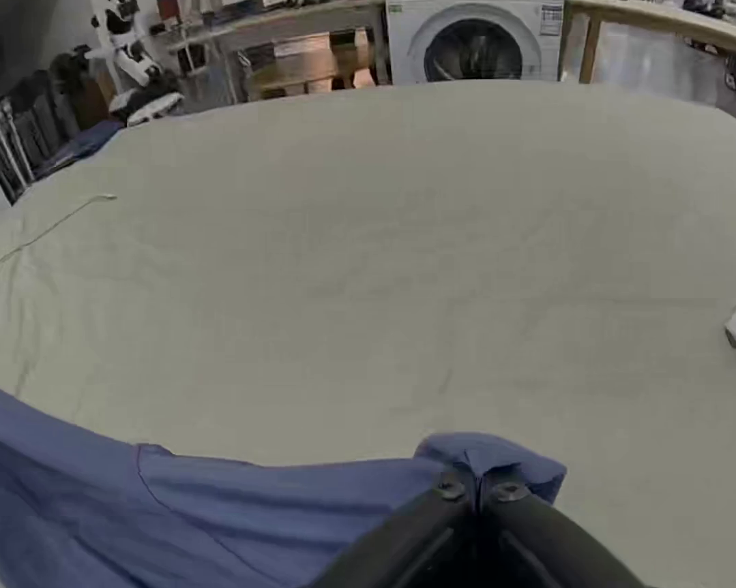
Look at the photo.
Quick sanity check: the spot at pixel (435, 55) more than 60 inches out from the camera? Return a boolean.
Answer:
False
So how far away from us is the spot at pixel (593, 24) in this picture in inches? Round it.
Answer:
Approximately 37 inches.
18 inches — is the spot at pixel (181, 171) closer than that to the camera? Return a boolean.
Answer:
False
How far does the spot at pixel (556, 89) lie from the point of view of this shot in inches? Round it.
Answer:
Approximately 27 inches.
